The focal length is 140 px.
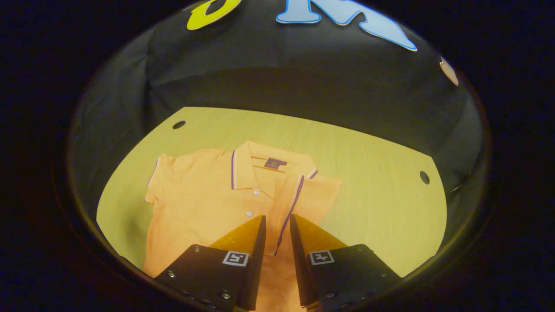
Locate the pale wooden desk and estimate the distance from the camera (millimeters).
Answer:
(368, 173), 275 millimeters

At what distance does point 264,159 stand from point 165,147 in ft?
0.999

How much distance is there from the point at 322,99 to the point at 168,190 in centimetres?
46.4

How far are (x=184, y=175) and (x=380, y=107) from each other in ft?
1.768

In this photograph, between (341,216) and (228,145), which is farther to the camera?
(228,145)

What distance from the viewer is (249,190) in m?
0.230

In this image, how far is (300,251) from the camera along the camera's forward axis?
0.079m

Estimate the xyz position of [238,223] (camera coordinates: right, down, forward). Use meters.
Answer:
(-0.060, 0.110, 0.183)

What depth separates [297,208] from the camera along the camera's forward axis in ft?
0.699

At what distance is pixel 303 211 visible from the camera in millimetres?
209

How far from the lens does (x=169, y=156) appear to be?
0.275 meters

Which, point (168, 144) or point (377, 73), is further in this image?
point (168, 144)

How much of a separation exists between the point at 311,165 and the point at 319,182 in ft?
0.157

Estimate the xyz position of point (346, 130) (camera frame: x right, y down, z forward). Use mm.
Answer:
(217, -105, 398)

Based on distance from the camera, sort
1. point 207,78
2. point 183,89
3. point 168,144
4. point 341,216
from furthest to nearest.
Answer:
point 183,89 → point 207,78 → point 168,144 → point 341,216

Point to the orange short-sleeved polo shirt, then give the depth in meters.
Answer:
[208,195], 0.212 meters

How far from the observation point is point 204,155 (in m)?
0.278

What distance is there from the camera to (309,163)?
0.948ft

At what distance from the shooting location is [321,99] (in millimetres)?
355
